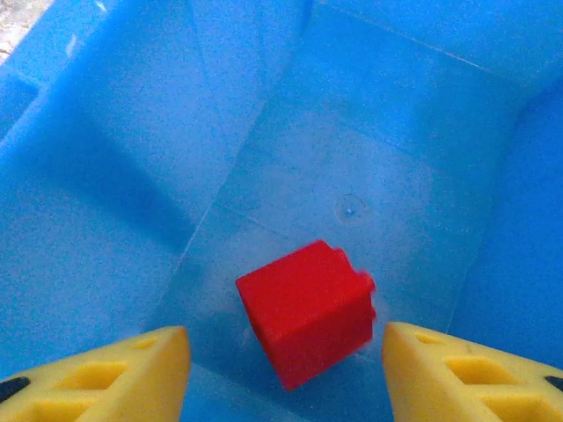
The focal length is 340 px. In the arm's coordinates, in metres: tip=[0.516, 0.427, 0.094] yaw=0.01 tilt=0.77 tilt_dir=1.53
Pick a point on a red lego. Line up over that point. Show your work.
Red lego: pixel (308, 302)
Where the gripper would land: (284, 339)
Gap right in the image: about 0.008 m
Gap up in the image: about 0.012 m
Image right, in the arm's axes = (cos(yaw), sin(yaw)) = (cos(0.01), sin(0.01)) = (1.000, 0.010)
Image up, in the arm's axes = (-sin(yaw), cos(yaw)) = (-0.010, 1.000)
Move = gap right * image right + gap up * image up = 0.008 * (1.000, 0.010) + 0.012 * (-0.010, 1.000) = (0.008, 0.012) m
Target = tip + move = (0.516, 0.427) + (0.008, 0.012) = (0.524, 0.439) m
Length of the move = sqrt(0.008^2 + 0.012^2) = 0.014 m
Lined up before the move (within 0.02 m)? 0.014 < 0.02, so yes
